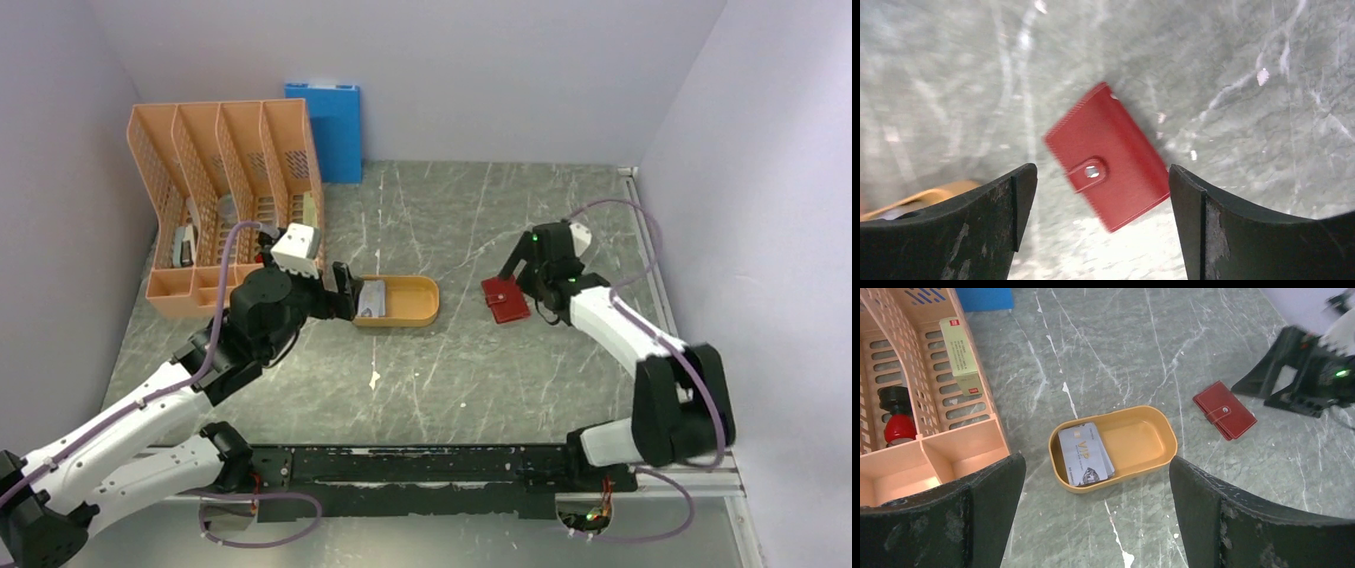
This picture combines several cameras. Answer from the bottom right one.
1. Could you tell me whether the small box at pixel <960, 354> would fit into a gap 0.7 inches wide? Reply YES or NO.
NO
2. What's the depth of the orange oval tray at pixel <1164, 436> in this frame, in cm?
Around 41.3 centimeters
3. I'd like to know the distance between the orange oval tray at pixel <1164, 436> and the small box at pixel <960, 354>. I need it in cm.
Around 33.5 centimeters
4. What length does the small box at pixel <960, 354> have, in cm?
Around 12.3 centimeters
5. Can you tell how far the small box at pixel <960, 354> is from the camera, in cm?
Around 36.5 centimeters
